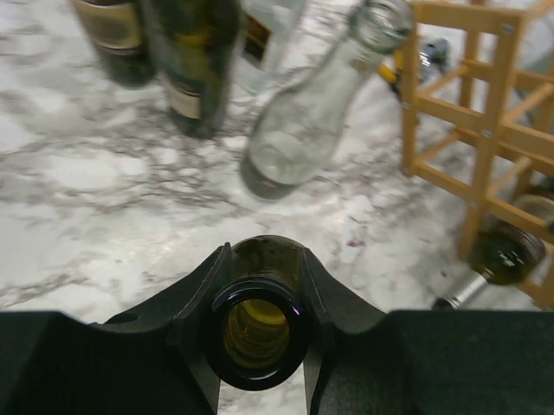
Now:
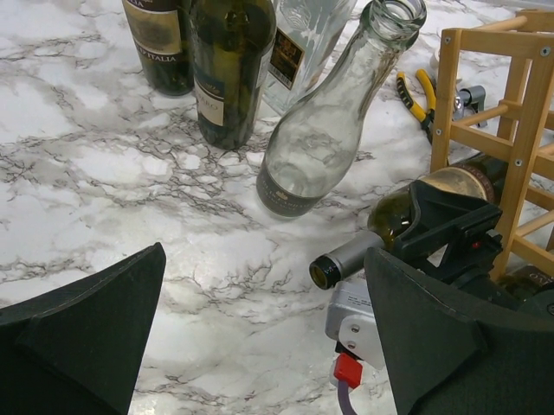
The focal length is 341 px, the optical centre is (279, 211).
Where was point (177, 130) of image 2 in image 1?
[147, 125]
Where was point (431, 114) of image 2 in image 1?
[399, 74]
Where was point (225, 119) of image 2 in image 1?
[201, 113]
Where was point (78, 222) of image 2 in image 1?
[63, 236]
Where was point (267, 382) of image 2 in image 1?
hidden
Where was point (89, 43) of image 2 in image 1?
[29, 37]
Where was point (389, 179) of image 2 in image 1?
[364, 145]
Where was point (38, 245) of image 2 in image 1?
[27, 266]
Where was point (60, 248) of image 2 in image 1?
[50, 265]
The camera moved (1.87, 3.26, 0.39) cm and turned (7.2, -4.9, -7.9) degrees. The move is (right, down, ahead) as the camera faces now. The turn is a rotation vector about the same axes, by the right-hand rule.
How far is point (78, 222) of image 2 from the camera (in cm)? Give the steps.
In image 1: (63, 236)
Lens distortion: small
With the camera's turn undone = (63, 236) rotated by (-7.2, 4.9, 7.9) degrees = (95, 250)
Disparity in y = 250 - 222 = 28 px
Pixels from centre = 250 - 211 = 39 px
Depth = (focal length * move down - pixels from centre * move ahead) / disparity = (341 * 3.26 - 39 * 0.39) / 28 = (1111.66 - 15.21) / 28 = 1096.45 / 28 = 39.2 cm
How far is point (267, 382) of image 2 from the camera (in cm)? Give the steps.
In image 1: hidden, so can't triangulate
Depth by eye ~ 38.9 cm
